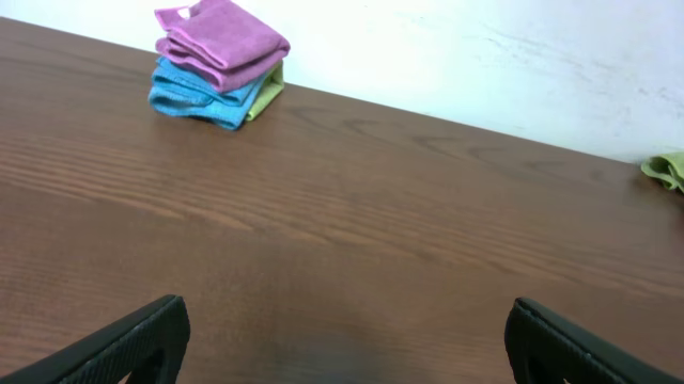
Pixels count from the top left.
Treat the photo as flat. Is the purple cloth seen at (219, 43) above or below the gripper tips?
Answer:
above
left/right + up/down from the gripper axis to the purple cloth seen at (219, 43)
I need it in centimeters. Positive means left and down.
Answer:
15, -5
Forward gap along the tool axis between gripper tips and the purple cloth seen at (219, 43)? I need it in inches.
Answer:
15
